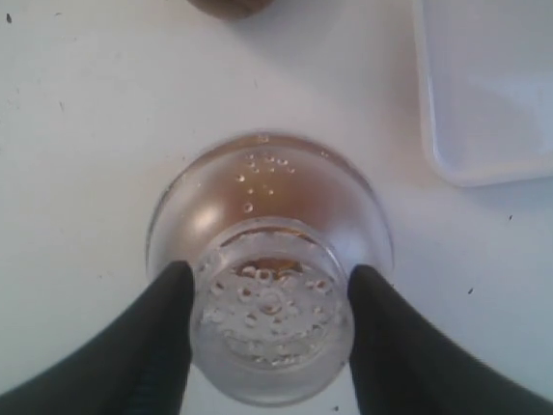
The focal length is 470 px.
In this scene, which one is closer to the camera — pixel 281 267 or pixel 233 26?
pixel 281 267

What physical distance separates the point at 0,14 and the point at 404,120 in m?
0.274

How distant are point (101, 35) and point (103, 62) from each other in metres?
0.017

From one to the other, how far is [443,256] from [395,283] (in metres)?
0.037

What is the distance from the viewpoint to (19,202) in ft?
1.038

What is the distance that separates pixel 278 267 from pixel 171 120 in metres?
0.229

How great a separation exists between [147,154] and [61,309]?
120 millimetres

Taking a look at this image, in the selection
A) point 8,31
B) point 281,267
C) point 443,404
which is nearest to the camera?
point 443,404

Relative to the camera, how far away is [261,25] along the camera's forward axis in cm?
30.8

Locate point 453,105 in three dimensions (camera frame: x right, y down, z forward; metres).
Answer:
(0.115, -0.067, 0.313)

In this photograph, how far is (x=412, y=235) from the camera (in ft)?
1.061

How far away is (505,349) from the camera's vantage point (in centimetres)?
33.2

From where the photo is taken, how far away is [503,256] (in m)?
0.326

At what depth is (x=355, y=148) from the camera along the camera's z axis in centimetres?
31.7

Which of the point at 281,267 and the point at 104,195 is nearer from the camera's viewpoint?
the point at 281,267

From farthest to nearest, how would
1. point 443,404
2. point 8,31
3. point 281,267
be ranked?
1. point 8,31
2. point 281,267
3. point 443,404

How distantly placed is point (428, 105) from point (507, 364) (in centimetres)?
18.2

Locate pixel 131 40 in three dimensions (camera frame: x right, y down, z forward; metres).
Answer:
(-0.095, -0.110, 0.307)

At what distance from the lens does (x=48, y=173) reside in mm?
315

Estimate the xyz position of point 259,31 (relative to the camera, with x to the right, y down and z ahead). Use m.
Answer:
(-0.011, -0.116, 0.309)

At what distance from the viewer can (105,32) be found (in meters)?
0.306

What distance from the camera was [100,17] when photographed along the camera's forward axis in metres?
0.305

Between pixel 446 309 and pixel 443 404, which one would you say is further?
pixel 446 309
